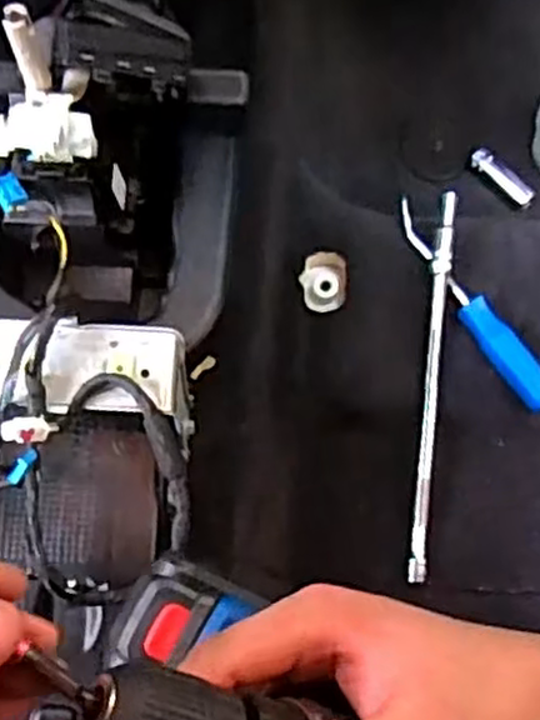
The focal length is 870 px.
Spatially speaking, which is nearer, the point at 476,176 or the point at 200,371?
the point at 200,371

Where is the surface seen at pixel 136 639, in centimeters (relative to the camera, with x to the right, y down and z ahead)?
(-6.9, 14.6, 43.0)

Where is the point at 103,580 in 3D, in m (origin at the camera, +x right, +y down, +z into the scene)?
(-0.104, 0.138, 0.521)

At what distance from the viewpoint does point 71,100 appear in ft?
1.73

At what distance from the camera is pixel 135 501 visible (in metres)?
0.54

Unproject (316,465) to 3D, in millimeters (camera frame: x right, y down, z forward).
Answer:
(36, 84, 669)

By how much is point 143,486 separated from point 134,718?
294mm

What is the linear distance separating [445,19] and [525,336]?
1.243 ft

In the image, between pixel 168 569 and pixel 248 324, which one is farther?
pixel 248 324

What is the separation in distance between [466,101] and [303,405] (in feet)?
1.20

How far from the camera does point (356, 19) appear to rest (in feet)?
2.85

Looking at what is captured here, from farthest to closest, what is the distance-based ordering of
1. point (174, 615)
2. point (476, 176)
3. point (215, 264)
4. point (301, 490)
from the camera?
1. point (476, 176)
2. point (301, 490)
3. point (215, 264)
4. point (174, 615)

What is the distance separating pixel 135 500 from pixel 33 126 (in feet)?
0.76

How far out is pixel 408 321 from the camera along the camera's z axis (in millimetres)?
701

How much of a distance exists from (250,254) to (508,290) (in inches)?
8.14

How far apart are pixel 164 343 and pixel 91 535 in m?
0.13

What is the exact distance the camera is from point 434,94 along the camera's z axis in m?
0.86

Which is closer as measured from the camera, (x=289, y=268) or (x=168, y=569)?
(x=168, y=569)

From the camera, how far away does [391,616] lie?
1.048ft

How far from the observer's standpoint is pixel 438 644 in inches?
12.15

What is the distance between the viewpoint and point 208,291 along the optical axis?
23.19 inches

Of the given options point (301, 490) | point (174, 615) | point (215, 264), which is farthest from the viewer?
point (301, 490)

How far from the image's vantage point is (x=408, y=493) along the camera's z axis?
67.7cm
